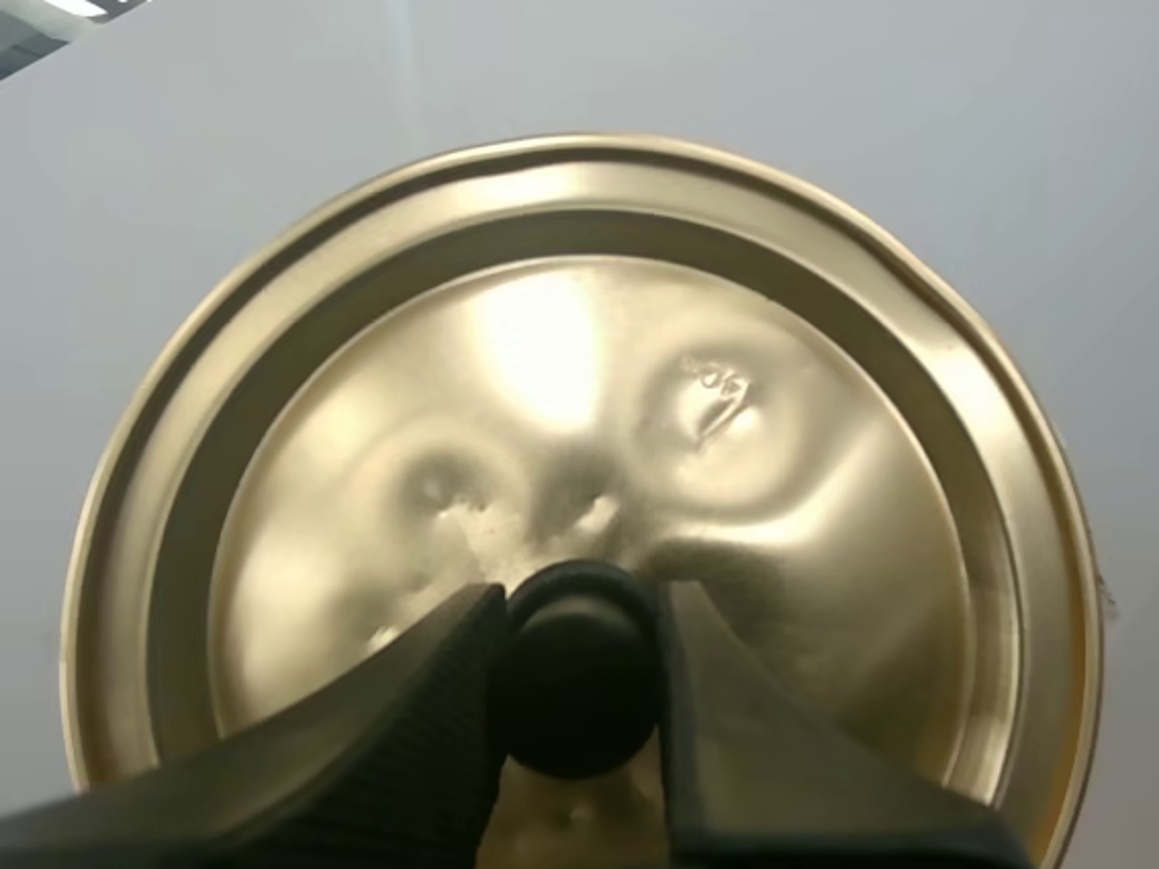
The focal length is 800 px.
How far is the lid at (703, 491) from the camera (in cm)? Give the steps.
Physical size ≈ 16.6 cm
Opposite edges: (115, 438), (1084, 526)
Apparent size = √((1084 - 115)² + (526 - 438)²) = 973 px
Distance from the camera = focal length · physical size / apparent size = 800 · 16.6 / 973 = 13.6 cm
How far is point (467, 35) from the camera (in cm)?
39.4
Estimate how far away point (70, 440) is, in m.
0.418
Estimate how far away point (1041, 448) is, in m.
0.134
